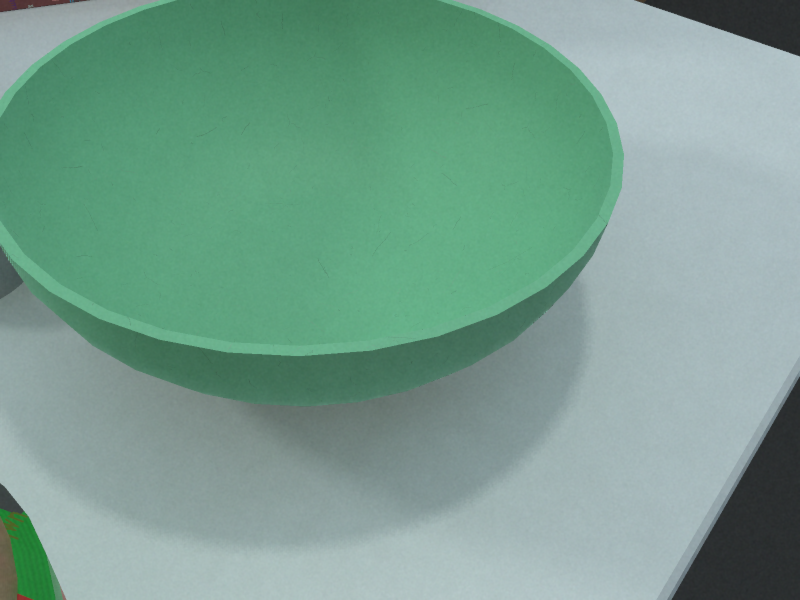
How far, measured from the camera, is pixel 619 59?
1.327ft

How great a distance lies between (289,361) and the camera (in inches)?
7.84

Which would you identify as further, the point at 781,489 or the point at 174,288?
the point at 781,489

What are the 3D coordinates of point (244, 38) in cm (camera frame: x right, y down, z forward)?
(-5.4, -9.1, 32.5)

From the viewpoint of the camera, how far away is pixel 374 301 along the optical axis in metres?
0.29

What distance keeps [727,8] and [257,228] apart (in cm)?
171.8

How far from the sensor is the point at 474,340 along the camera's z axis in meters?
0.21

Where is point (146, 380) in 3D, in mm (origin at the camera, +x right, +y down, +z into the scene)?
(-73, 23, 266)

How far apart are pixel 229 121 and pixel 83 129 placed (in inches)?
2.08

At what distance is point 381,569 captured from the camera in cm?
22.6

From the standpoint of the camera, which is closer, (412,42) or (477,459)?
(477,459)

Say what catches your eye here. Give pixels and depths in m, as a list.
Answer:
- bowl (304, 191): 0.323 m

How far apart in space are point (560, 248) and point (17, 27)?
0.28 meters

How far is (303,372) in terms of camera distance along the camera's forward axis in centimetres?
20.3

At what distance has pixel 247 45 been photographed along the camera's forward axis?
1.070ft

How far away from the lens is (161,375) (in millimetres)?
218

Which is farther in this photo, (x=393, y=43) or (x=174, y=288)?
(x=393, y=43)

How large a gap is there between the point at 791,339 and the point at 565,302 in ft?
0.23
